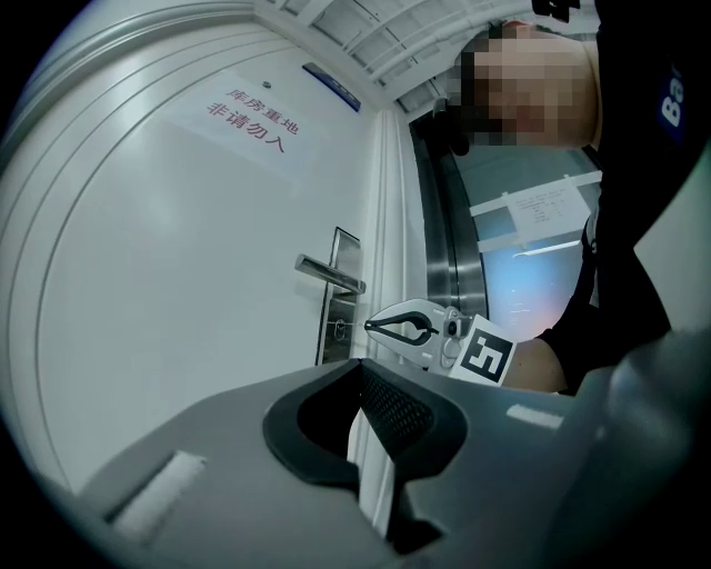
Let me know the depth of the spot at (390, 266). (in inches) Looks like 16in.
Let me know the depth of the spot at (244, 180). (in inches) Looks like 9in.
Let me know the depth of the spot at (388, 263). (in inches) Looks like 16in.
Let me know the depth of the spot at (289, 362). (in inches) Looks like 9in.
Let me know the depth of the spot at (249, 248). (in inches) Looks like 9in.
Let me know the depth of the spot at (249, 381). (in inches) Looks like 7in.
